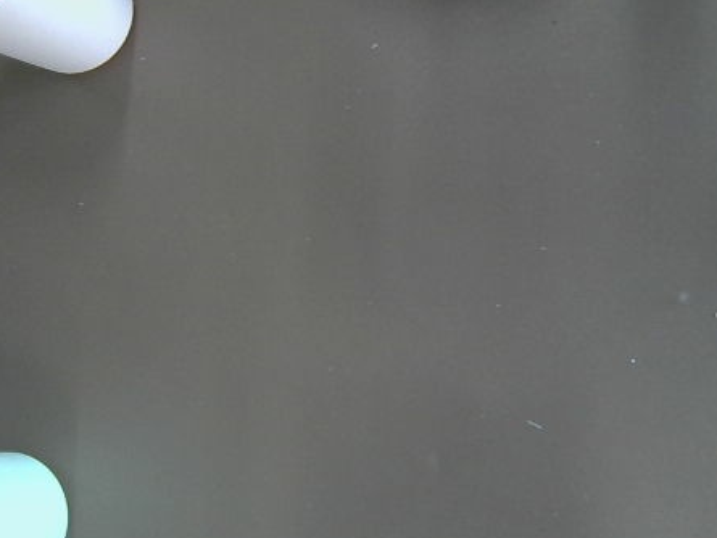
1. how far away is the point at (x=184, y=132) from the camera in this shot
Roughly 34.4 centimeters from the viewpoint.
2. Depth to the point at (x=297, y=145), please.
Close to 33.1 centimeters.
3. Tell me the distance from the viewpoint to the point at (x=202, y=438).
33.0 centimeters, roughly.
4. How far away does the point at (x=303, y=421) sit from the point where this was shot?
Approximately 32.1 centimeters.
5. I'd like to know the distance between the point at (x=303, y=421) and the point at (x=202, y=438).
That's roughly 4.6 centimeters.
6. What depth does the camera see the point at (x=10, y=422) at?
Looks like 35.1 centimeters.
